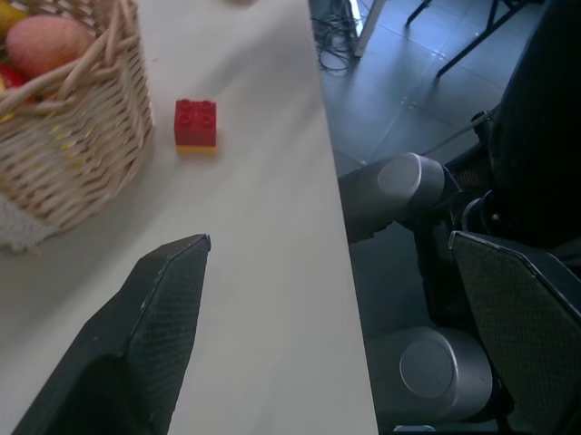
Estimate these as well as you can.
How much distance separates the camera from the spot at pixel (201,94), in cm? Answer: 33.2 cm
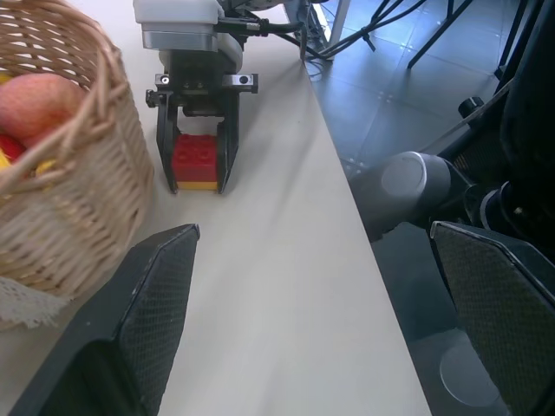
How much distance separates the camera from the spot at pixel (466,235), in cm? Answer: 8.7 cm
